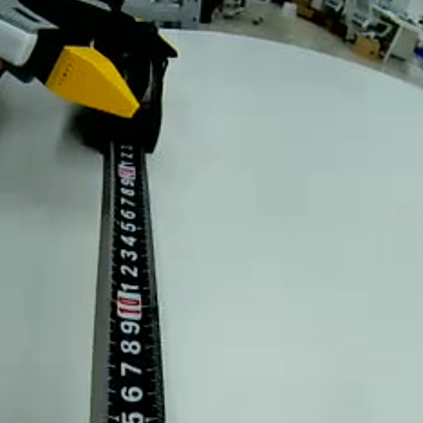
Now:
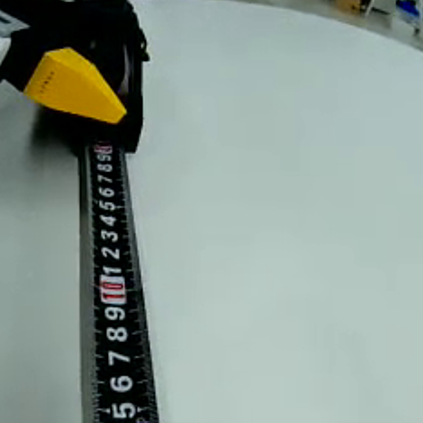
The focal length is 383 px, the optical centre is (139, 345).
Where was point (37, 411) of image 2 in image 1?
[43, 373]
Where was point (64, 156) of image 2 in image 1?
[89, 158]
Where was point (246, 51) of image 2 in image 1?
[264, 85]
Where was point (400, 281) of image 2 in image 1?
[390, 291]
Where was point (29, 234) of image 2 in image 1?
[53, 224]
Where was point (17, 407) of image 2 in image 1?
[25, 368]
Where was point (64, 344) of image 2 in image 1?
[74, 317]
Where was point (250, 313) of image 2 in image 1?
[246, 305]
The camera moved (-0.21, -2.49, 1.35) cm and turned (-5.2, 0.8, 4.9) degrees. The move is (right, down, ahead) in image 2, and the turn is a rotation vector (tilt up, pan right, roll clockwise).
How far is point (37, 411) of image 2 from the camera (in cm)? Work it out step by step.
Match in image 1: (43, 373)
Lens distortion: too large to triangulate
Estimated depth ≈ 14.5 cm
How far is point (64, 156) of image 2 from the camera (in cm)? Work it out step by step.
Match in image 1: (89, 158)
Lens distortion: too large to triangulate
Estimated depth ≈ 20.0 cm
